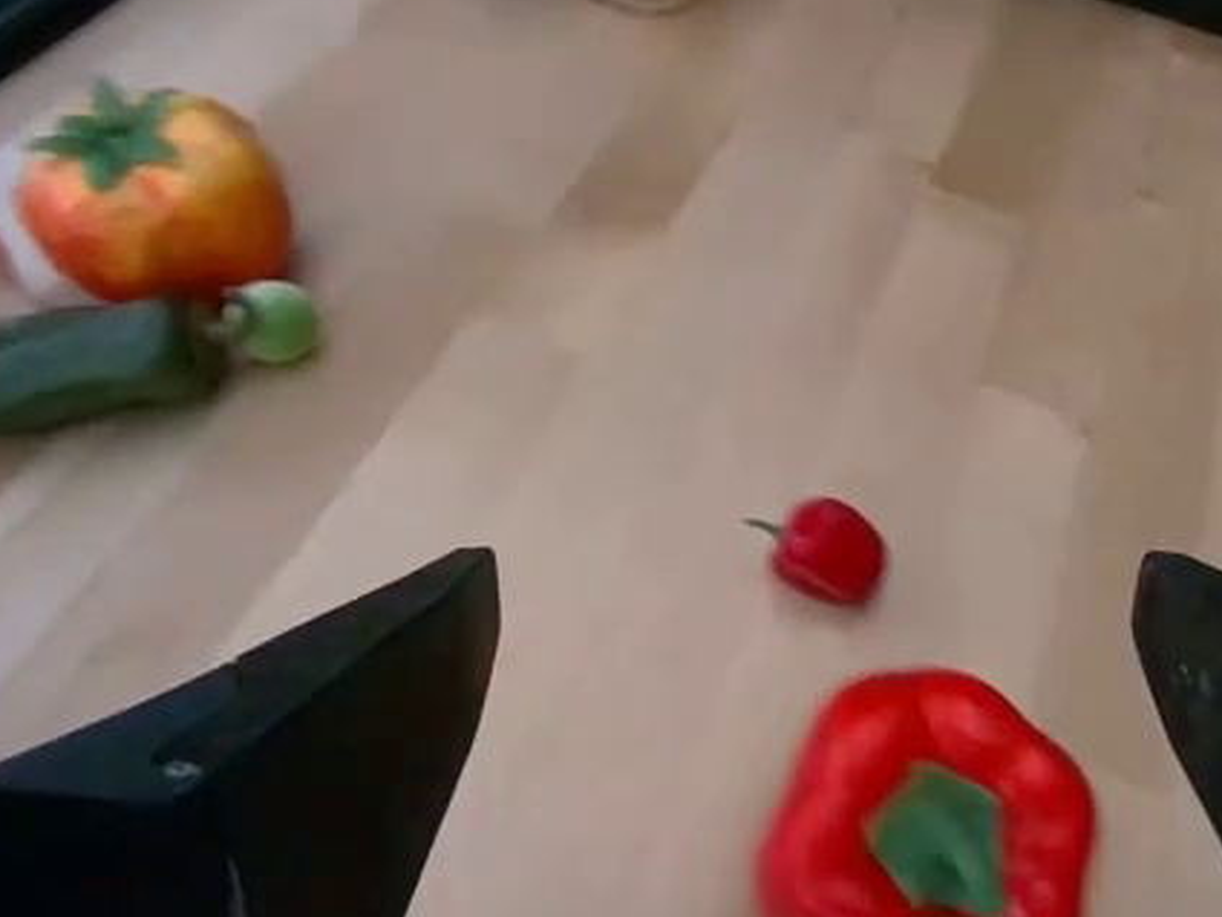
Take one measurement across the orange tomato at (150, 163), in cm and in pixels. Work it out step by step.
Physical span ≈ 6.8 cm
Edge pixels: (146, 93), (158, 295)
Apparent span = sqrt((158 - 146)^2 + (295 - 93)^2) = 202 px
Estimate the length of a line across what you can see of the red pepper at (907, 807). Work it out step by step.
Physical span ≈ 6.8 cm
Edge pixels: (779, 807), (1093, 807)
Apparent span = 1093 - 779 = 314 px
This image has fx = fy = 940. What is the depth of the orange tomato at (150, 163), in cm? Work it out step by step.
Distance from the camera = focal length * physical span / apparent span = 940 * 6.8 / 202 = 31.6 cm
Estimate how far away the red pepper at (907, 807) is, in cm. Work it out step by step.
Distance from the camera = focal length * physical span / apparent span = 940 * 6.8 / 314 = 20.4 cm
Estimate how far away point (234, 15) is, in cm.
43.8
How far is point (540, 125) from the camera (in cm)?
41.8
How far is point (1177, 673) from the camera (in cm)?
9.7
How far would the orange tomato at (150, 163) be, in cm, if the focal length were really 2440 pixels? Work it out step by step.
Distance from the camera = focal length * physical span / apparent span = 2440 * 6.8 / 202 = 82.1 cm
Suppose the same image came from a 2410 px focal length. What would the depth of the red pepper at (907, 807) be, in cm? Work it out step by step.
Distance from the camera = focal length * physical span / apparent span = 2410 * 6.8 / 314 = 52.2 cm
